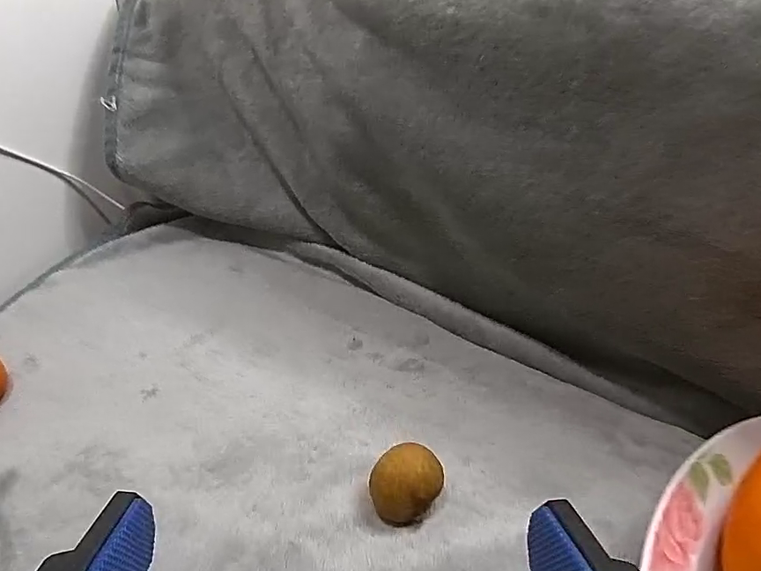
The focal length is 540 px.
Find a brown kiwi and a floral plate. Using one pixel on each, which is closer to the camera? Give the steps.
Brown kiwi: at (405, 483), depth ≈ 19.3 cm
Floral plate: at (681, 532), depth ≈ 15.3 cm
Comparison: 15.3 < 19.3
Closer: floral plate
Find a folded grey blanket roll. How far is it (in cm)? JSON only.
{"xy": [553, 92], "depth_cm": 17.3}
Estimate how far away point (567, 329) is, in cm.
24.3
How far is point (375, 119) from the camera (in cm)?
23.7
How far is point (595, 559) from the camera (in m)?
0.087
